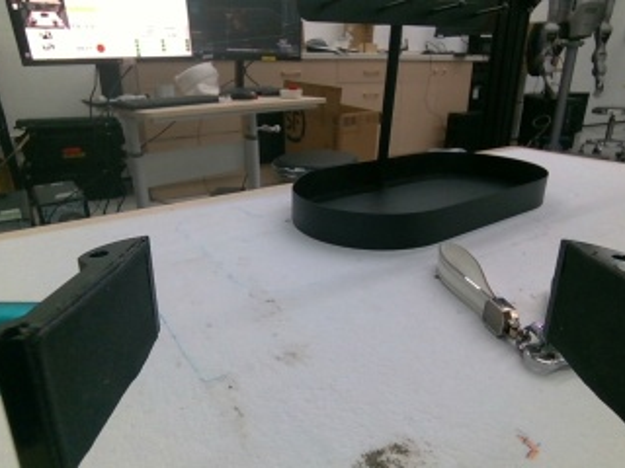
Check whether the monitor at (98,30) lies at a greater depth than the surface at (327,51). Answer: No
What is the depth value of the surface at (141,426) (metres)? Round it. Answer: Approximately 0.17 metres
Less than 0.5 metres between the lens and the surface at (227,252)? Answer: Yes
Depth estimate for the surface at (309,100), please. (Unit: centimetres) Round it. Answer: Approximately 177 centimetres
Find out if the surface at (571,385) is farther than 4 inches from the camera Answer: Yes
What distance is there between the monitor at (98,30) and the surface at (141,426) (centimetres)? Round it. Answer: Approximately 165 centimetres
